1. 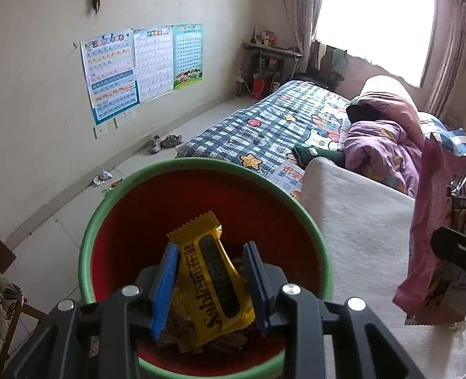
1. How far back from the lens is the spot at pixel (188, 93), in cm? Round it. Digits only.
192
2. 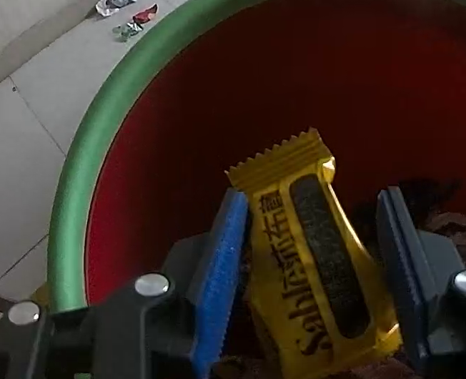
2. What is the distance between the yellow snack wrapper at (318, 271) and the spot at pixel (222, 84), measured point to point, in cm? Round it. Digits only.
12
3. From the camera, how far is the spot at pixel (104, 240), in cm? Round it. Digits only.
15
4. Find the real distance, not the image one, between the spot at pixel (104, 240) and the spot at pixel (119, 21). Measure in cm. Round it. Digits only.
139
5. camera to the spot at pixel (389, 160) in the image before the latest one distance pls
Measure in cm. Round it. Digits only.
83
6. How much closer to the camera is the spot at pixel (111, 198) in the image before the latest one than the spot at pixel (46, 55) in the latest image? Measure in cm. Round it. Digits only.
113
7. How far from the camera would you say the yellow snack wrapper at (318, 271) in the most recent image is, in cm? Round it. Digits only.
10
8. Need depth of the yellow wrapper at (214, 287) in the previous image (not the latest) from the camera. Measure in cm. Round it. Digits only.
10
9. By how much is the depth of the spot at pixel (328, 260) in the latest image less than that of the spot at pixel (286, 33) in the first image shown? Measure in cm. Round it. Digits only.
217
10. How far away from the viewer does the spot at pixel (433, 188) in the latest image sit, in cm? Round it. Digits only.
24
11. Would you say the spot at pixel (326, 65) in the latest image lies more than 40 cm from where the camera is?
no
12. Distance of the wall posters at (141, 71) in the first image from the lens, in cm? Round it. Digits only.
133
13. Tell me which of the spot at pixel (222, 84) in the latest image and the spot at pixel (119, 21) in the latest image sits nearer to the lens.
spot at pixel (222, 84) in the latest image
